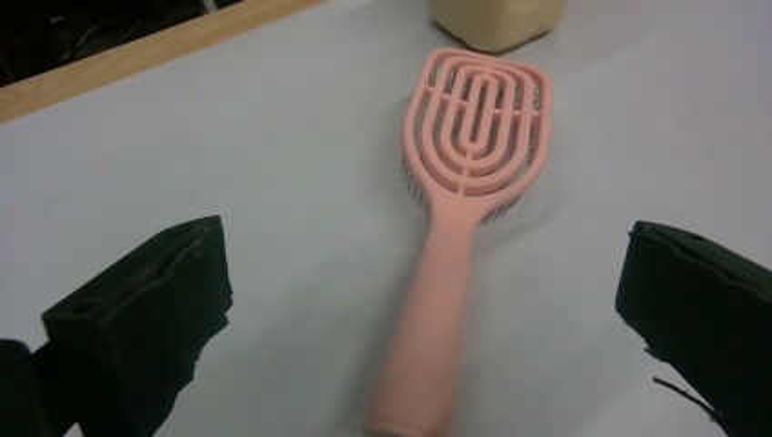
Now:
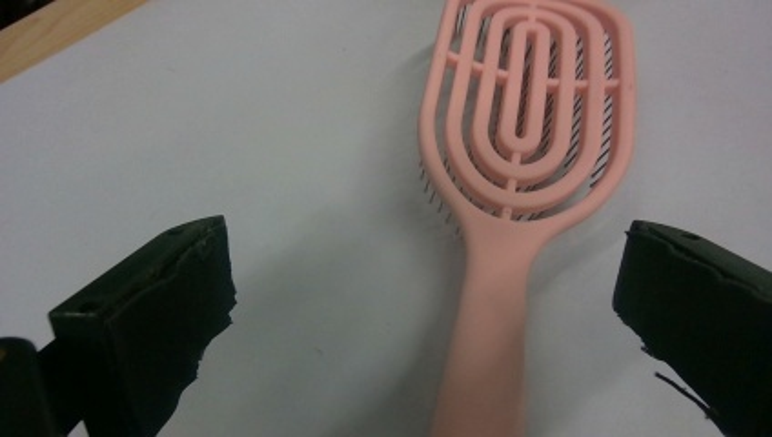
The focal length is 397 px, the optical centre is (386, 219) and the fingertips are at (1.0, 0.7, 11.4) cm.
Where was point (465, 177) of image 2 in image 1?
[433, 165]
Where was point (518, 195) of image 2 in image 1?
[469, 179]
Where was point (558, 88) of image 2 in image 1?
[500, 114]
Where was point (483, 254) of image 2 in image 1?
[441, 216]
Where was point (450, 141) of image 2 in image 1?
[424, 142]
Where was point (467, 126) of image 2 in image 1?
[436, 133]
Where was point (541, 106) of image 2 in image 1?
[488, 125]
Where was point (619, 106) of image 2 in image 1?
[540, 126]
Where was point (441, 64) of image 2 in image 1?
[420, 93]
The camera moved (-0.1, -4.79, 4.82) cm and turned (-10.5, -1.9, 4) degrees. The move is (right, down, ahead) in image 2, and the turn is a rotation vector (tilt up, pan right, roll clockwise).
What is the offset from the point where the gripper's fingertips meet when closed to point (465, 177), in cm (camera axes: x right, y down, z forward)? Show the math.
In image 1: (433, 165)
Lens distortion: small
With the camera's turn undone = (433, 165) rotated by (10.5, 1.9, -4) degrees = (442, 84)
Disparity in y = 84 - 177 = -93 px
Pixels from centre = 84 - 219 = -135 px
Depth = (focal length * move down - pixels from centre * move ahead) / disparity = (397 * (-4.79) - (-135) * 4.82) / (-93) = (-1901.63 - (-650.7)) / (-93) = -1250.93 / (-93) = 13.5 cm
Right of the camera = (x - centre x) * depth / focal length = (465 - 386) * 13.5 / 397 = 2.7 cm
Down from the camera = (y - centre y) * depth / focal length = (177 - 219) * 13.5 / 397 = -1.4 cm
Offset = (right, down, depth) - fingertips = (2.7, -1.4, 13.5) - (1.0, 0.7, 11.4) = (1.7, -2.1, 2.1) cm
Is that point where the fingertips would close? no
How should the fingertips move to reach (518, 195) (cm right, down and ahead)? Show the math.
In image 1: (469, 179)
Lens distortion: small
With the camera's turn undone = (469, 179) rotated by (10.5, 1.9, -4) degrees = (481, 96)
Disparity in y = 96 - 195 = -99 px
Pixels from centre = 96 - 219 = -123 px
Depth = (focal length * move down - pixels from centre * move ahead) / disparity = (397 * (-4.79) - (-123) * 4.82) / (-99) = (-1901.63 - (-592.86)) / (-99) = -1308.77 / (-99) = 13.2 cm
Right of the camera = (x - centre x) * depth / focal length = (518 - 386) * 13.2 / 397 = 4.4 cm
Down from the camera = (y - centre y) * depth / focal length = (195 - 219) * 13.2 / 397 = -0.8 cm
Offset = (right, down, depth) - fingertips = (4.4, -0.8, 13.2) - (1.0, 0.7, 11.4) = (3.4, -1.5, 1.8) cm
Is that point where the fingertips would close? no
